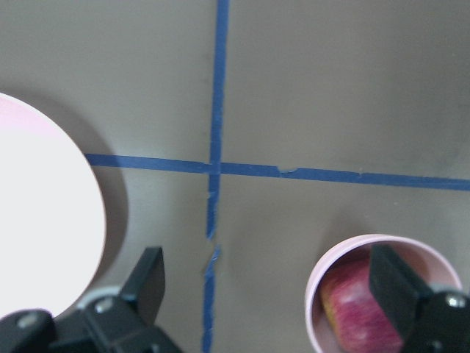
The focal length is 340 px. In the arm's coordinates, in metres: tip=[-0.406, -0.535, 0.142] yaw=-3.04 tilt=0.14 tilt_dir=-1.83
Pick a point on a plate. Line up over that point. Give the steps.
Plate: at (53, 218)
Going straight down, the gripper lands at: (250, 207)
Error right in the image ≈ -0.166 m
Error up in the image ≈ -0.006 m
Image right, in the arm's axes = (cos(yaw), sin(yaw)) = (cos(-3.04), sin(-3.04)) = (-0.995, -0.101)
Image up, in the arm's axes = (-sin(yaw), cos(yaw)) = (0.101, -0.995)
Move = error right × image right + error up × image up = -0.166 × (-0.995, -0.101) + (-0.006) × (0.101, -0.995) = (0.165, 0.023) m
New position = tip + move = (-0.406, -0.535) + (0.165, 0.023) = (-0.241, -0.512) m
Length of the move = √(0.165² + 0.023²) = 0.167 m
Lined up before moving (within 0.02 m)? 0.167 ≥ 0.02, so no
